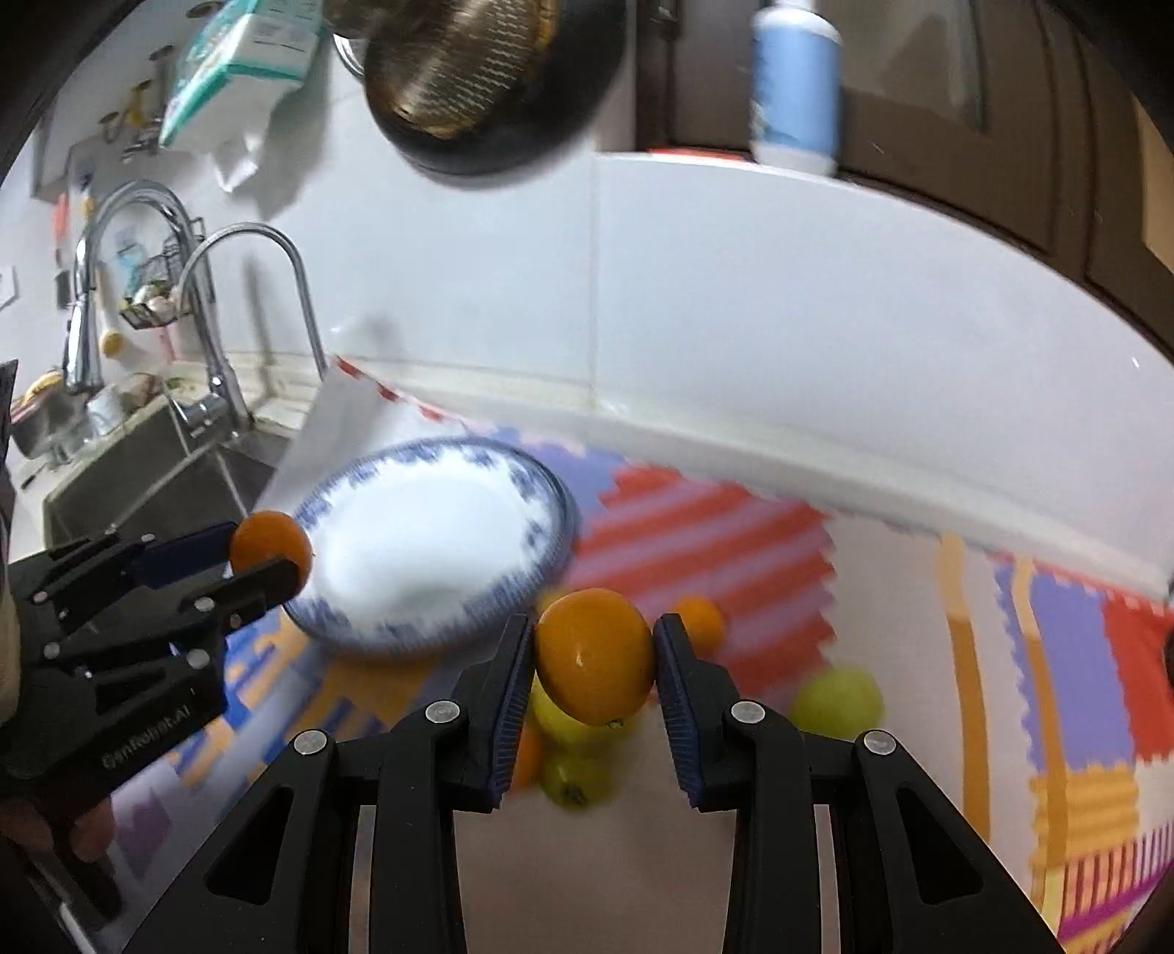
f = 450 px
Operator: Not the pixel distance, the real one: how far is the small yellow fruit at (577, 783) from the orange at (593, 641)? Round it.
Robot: 4 inches
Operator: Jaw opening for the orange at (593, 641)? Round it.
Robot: 1 inch
